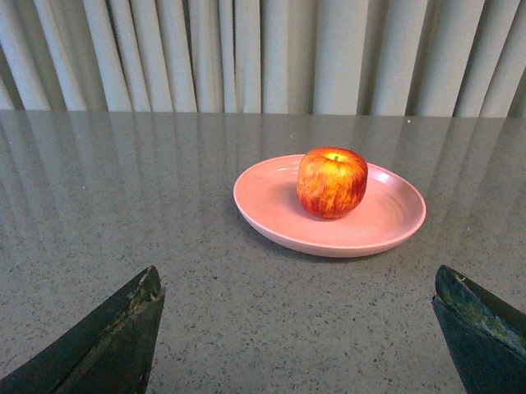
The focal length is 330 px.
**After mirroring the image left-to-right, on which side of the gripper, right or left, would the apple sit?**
left

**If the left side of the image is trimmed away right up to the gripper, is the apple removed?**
no

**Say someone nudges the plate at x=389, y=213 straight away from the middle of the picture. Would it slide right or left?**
right

